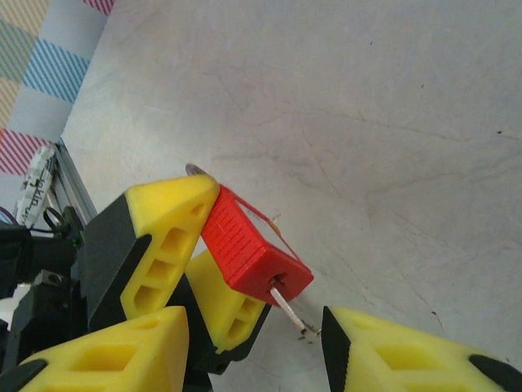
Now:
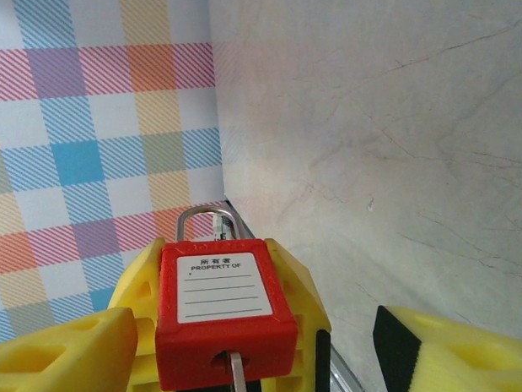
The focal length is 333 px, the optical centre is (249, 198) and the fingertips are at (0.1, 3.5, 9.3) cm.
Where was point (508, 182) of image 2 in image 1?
[412, 245]
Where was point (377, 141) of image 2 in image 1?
[308, 168]
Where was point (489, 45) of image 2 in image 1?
[441, 143]
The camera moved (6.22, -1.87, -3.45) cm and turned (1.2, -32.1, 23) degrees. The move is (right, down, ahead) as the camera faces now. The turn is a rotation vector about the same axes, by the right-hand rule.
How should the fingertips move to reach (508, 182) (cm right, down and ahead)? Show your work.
Same point in image 1: (412, 245)
Lens distortion: small
With the camera's turn undone = (412, 245) rotated by (-1.2, 32.1, -23) degrees = (795, 116)
Parallax in x = 795 - 508 = 287 px
Pixels from centre = 795 - 249 = 546 px
Depth = (focal length * move right - pixels from centre * move ahead) / parallax = (333 * 6.22 - 546 * (-3.45)) / 287 = (2071.26 - (-1883.7)) / 287 = 3954.96 / 287 = 13.8 cm
Right of the camera ≈ 10.9 cm
Down from the camera ≈ -0.7 cm
From the fingertips = (right, down, depth) - fingertips = (10.9, -0.7, 13.8) - (0.1, 3.5, 9.3) = (10.8, -4.2, 4.5) cm
Between the fingers? no
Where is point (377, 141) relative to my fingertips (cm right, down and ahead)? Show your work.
Same point in image 1: (308, 168)
Lens distortion: small
With the camera's turn undone = (308, 168) rotated by (-1.2, 32.1, -23) degrees = (519, 95)
Parallax in x = 519 - 377 = 142 px
Pixels from centre = 519 - 249 = 270 px
Depth = (focal length * move right - pixels from centre * move ahead) / parallax = (333 * 6.22 - 270 * (-3.45)) / 142 = (2071.26 - (-931.5)) / 142 = 3002.76 / 142 = 21.1 cm
Right of the camera = (x - centre x) * depth / focal length = (377 - 249) * 21.1 / 333 = 8.1 cm
Down from the camera = (y - centre y) * depth / focal length = (141 - 198) * 21.1 / 333 = -3.6 cm
From the fingertips = (right, down, depth) - fingertips = (8.1, -3.6, 21.1) - (0.1, 3.5, 9.3) = (8.0, -7.1, 11.8) cm
Between the fingers? no
